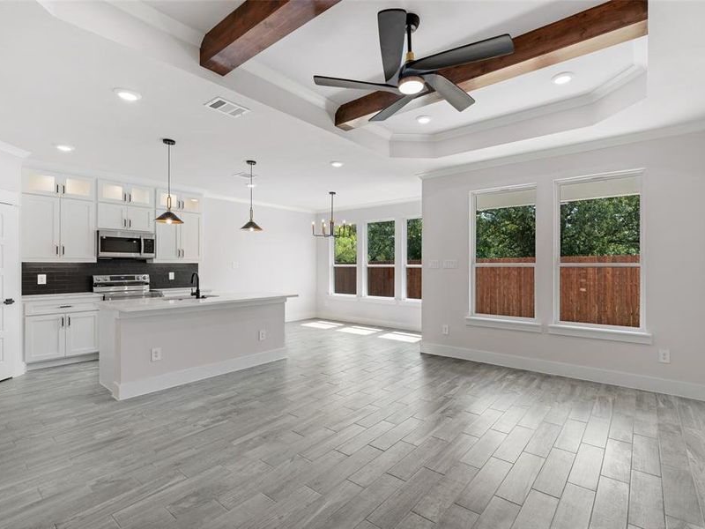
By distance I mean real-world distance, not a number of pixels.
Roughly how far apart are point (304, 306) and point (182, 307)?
503cm

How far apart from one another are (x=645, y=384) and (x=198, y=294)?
5227mm

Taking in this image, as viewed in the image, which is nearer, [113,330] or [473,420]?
[473,420]

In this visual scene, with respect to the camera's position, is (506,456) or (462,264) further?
(462,264)

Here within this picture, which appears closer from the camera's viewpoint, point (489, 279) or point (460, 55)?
point (460, 55)

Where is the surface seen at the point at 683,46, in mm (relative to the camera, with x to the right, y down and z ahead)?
(2064, -1359, 2164)

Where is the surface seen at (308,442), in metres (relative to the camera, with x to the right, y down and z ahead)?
(-0.32, 1.32, 2.73)

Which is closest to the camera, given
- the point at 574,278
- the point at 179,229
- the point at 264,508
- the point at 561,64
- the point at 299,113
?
the point at 264,508

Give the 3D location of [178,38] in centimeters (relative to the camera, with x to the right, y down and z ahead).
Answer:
(-122, -159, 262)

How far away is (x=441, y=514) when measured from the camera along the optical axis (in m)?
1.92

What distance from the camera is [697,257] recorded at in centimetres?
342

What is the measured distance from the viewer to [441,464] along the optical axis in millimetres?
2387

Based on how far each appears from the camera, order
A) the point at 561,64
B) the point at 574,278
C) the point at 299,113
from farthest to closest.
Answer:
the point at 574,278, the point at 299,113, the point at 561,64

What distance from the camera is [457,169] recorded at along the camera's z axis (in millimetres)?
5038

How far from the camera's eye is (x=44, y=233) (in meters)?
5.02

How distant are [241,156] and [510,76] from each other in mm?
3206

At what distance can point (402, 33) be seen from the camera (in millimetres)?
2121

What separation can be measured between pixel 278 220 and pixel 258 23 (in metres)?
6.37

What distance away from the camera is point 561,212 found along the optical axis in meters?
4.35

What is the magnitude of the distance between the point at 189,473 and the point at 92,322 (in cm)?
395

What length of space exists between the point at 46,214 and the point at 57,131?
171cm

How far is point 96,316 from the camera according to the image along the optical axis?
531cm

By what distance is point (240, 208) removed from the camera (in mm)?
7667
